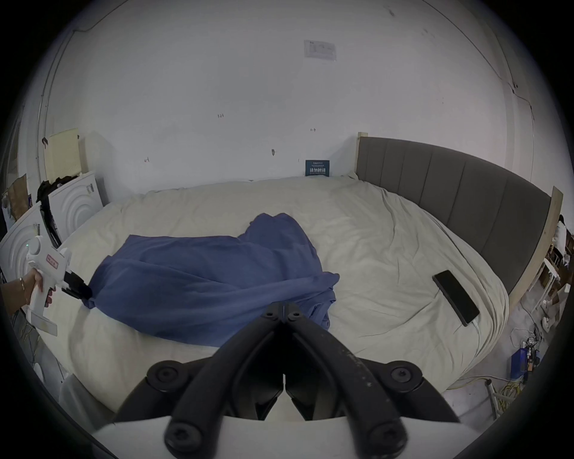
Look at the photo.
Query: Distance from camera: which is greater, the point at (333, 85) or the point at (363, 333)?
Result: the point at (333, 85)
Query: In terms of distance to the camera, which is greater: the point at (160, 269) or the point at (279, 288)?
Result: the point at (160, 269)
Query: Tell me the distance between the point at (204, 198) and the point at (268, 162). A rough figure will do. Don't use digits.
Result: twenty inches
Query: Could you work out the distance between the point at (160, 269) and the point at (333, 85)? A rough figure will do. Don't use digits.
Result: fifty-three inches
Query: Now determine: the point at (206, 200) or the point at (268, 162), which is farther from the camera?
Result: the point at (268, 162)
